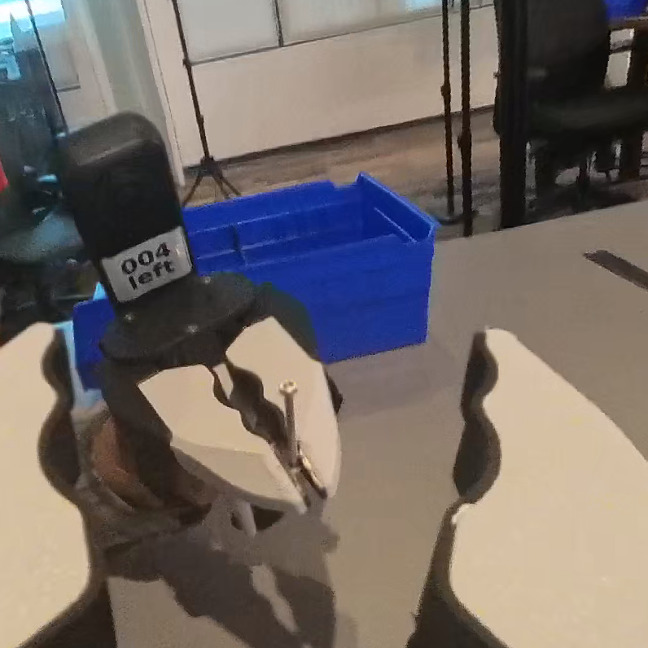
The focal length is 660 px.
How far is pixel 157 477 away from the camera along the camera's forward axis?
263 mm

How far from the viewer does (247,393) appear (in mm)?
253

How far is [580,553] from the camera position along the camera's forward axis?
0.08 metres

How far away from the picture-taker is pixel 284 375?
0.24 metres

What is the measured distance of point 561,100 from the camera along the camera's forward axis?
2659 millimetres

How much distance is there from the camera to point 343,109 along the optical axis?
5119mm
